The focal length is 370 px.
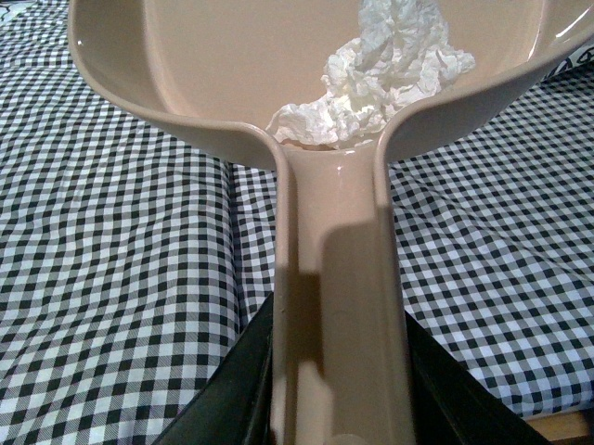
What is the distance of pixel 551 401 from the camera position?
0.385 meters

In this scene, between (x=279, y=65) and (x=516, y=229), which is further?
(x=516, y=229)

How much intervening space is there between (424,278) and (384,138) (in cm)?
38.6

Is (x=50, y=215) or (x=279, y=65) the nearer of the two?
(x=279, y=65)

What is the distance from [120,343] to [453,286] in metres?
0.360

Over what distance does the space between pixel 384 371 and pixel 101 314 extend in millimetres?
354

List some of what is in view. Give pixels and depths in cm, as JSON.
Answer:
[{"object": "trash", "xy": [380, 78], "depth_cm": 14.4}, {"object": "dustpan", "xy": [279, 83], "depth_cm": 17.5}]

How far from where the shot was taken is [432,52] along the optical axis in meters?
0.146

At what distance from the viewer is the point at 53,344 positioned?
13.15 inches

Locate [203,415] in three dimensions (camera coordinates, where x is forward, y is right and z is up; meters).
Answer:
(0.062, -0.016, -0.032)

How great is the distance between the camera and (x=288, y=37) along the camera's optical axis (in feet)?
0.589

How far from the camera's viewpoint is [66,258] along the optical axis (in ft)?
1.358

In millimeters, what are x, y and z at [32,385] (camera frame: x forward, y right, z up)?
(306, -221, -132)

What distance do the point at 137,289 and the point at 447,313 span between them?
0.334m

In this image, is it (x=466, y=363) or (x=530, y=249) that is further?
(x=530, y=249)

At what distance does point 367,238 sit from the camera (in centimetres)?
9.4

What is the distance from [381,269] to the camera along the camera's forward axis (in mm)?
86

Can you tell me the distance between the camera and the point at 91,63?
5.91 inches
